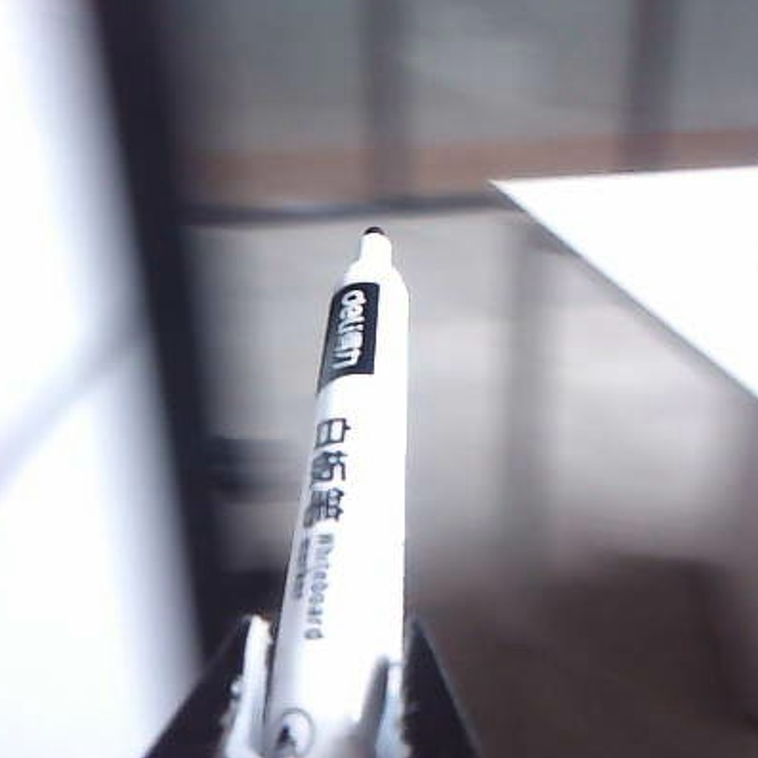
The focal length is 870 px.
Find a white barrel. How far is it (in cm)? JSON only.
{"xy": [342, 602], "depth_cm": 10.4}
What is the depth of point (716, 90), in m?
3.309
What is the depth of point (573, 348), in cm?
222.6
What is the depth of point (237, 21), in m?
2.739
